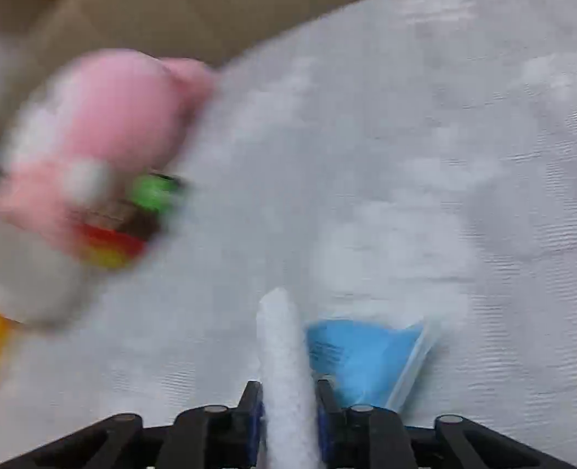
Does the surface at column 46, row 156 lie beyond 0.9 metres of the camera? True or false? false
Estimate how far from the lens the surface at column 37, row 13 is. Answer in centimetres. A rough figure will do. 104
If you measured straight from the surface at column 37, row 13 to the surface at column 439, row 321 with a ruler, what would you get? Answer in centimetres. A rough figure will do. 148
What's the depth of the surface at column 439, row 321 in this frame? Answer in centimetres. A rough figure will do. 20
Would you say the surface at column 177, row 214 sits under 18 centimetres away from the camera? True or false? false
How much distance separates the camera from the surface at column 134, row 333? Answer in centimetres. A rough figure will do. 35
